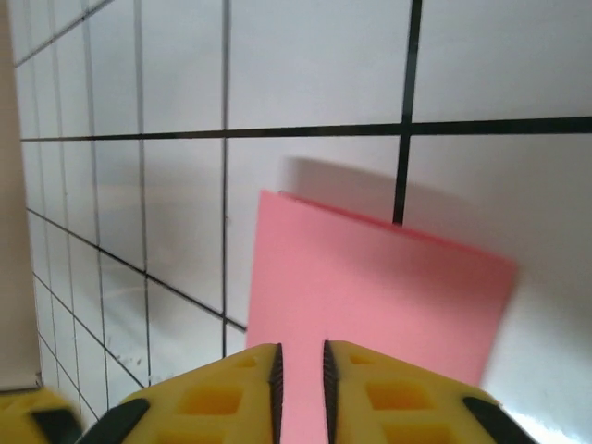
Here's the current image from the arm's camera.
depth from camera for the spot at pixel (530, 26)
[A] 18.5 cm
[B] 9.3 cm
B
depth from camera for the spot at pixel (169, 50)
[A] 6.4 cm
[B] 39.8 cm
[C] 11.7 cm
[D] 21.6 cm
D
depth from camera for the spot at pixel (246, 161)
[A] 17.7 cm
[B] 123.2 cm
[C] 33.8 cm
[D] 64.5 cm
A
